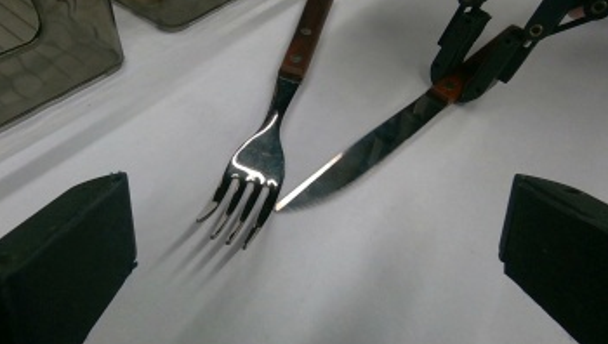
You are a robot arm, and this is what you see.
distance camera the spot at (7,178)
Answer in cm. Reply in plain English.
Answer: The z-distance from the camera to the spot at (7,178) is 14.1 cm.
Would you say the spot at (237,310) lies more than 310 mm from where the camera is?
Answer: No.
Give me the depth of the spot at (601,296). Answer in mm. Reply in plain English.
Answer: Measured from the camera, the spot at (601,296) is 67 mm away.
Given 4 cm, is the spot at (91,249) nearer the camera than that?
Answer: No.
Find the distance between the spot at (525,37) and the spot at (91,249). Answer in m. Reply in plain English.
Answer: Straight-line distance, the spot at (525,37) to the spot at (91,249): 0.202 m.
